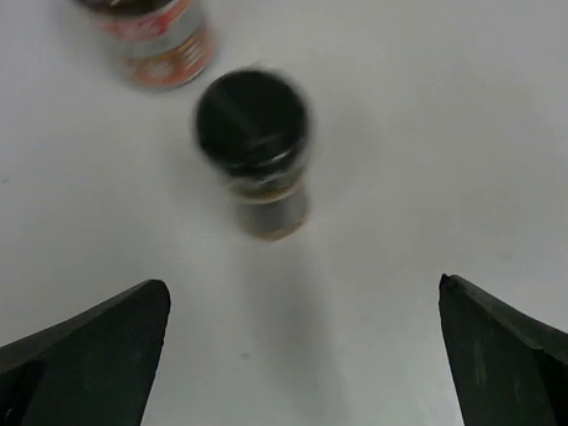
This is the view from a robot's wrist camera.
The real-world distance between the spot at pixel 78,222 and the spot at pixel 274,410 is approximately 5.8 inches.
The real-world distance between the spot at pixel 133,5 and the spot at pixel 451,308 is approximately 7.2 inches.
The real-world distance between the spot at pixel 88,383 and the spot at pixel 111,230 is approximately 7.2 inches.
Measured from the camera, the spot at pixel 88,383 is 4.0 inches away.
